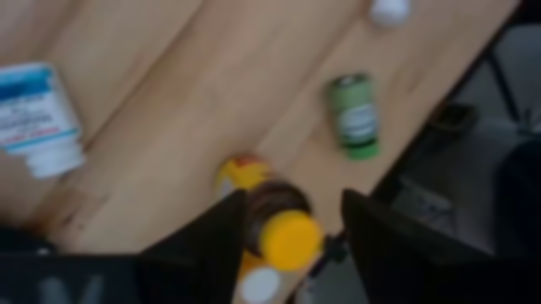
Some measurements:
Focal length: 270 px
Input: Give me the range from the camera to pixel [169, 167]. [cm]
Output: 29.2 centimeters
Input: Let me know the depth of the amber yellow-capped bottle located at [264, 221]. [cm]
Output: 21.8 centimeters
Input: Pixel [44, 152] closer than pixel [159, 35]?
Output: yes
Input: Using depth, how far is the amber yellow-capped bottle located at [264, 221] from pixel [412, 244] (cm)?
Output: 16.3 centimeters
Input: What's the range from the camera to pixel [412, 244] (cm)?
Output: 6.3 centimeters
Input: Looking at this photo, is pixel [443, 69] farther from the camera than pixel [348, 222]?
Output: yes
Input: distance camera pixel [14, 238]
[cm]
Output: 23.7 centimeters
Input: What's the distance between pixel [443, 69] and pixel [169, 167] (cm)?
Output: 40.1 centimeters
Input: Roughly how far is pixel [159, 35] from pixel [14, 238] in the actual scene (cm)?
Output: 22.1 centimeters
